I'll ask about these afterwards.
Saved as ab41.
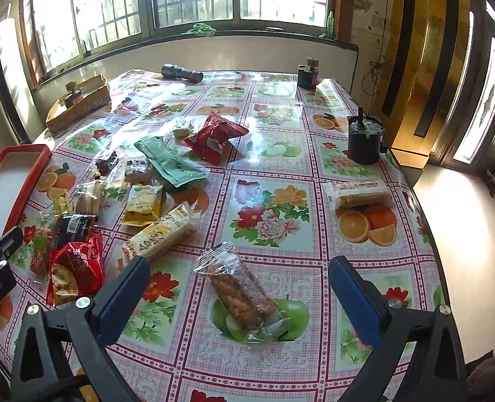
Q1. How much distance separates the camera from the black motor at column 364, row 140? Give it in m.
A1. The camera is separated from the black motor at column 364, row 140 by 0.269 m.

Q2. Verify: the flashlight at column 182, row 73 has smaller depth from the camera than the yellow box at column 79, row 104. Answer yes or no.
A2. No.

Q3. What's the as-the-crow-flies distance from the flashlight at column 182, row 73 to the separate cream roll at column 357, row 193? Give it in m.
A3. Taking depth into account, the flashlight at column 182, row 73 and the separate cream roll at column 357, row 193 are 0.589 m apart.

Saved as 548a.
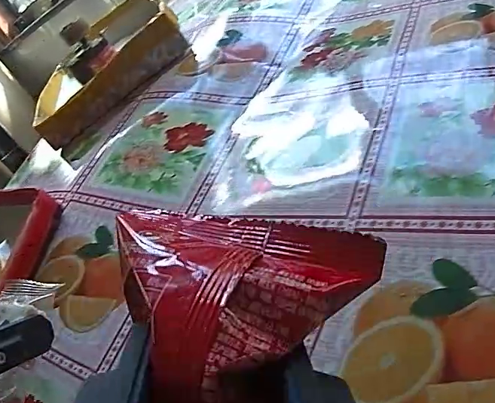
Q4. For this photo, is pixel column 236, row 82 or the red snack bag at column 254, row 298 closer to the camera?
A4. In this photo, of pixel column 236, row 82 and the red snack bag at column 254, row 298, the one closer to the camera is the red snack bag at column 254, row 298.

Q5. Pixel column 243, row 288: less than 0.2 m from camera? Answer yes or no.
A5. Yes.

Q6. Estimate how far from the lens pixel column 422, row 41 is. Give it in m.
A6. Pixel column 422, row 41 appears at a camera distance of 0.317 m.

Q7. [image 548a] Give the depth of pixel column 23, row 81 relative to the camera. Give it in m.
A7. The camera is separated from pixel column 23, row 81 by 2.052 m.

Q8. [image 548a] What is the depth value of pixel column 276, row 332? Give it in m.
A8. Along the camera's viewing axis, pixel column 276, row 332 is 0.103 m out.

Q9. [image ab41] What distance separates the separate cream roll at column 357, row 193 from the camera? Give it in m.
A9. The estimated depth of the separate cream roll at column 357, row 193 from the camera is 0.238 m.

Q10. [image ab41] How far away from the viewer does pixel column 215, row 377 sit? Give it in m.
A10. The camera depth at pixel column 215, row 377 is 0.126 m.

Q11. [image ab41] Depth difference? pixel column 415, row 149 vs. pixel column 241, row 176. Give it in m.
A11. Pixel column 415, row 149 is farther from the camera than pixel column 241, row 176 by 0.784 m.

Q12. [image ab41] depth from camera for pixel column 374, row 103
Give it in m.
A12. The photo places pixel column 374, row 103 at a depth of 1.191 m.

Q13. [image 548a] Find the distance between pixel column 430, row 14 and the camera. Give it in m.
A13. The distance from the camera to pixel column 430, row 14 comes out to 0.344 m.

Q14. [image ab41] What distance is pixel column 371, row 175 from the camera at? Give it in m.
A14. From where the picture was taken, pixel column 371, row 175 is about 0.282 m away.

